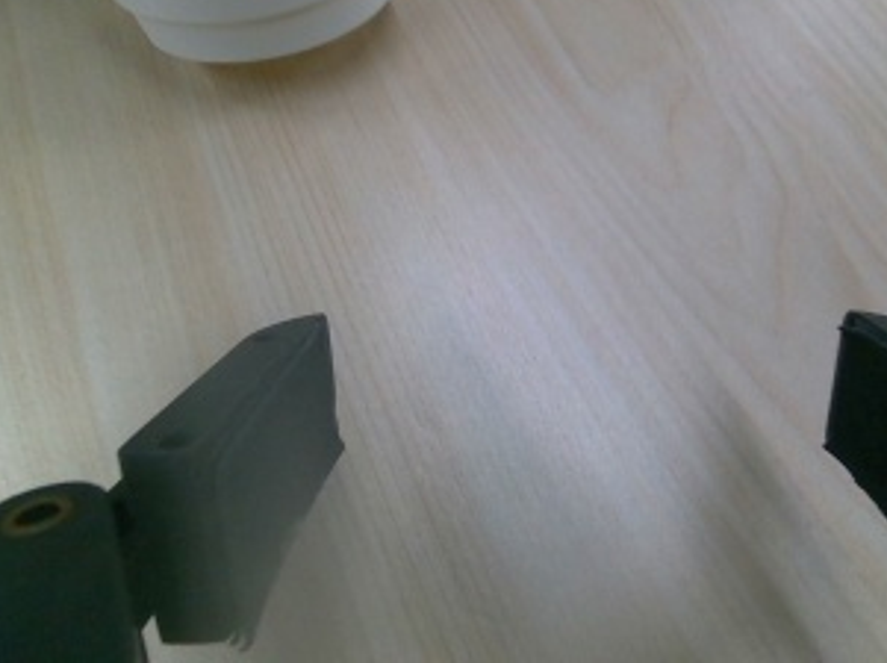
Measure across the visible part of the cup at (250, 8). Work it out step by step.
Actual size ≈ 5.2 cm
Edges: (128, 8), (378, 8)
Size in pixels = 378 - 128 = 250 px
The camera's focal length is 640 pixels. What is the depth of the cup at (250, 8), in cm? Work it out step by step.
Depth = focal length × actual size / size in pixels = 640 × 5.2 / 250 = 13.3 cm
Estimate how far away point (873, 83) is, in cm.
16.4
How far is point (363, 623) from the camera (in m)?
0.11
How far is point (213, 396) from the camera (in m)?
0.07
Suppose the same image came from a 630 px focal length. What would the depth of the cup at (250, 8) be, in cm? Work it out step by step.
Depth = focal length × actual size / size in pixels = 630 × 5.2 / 250 = 13.1 cm
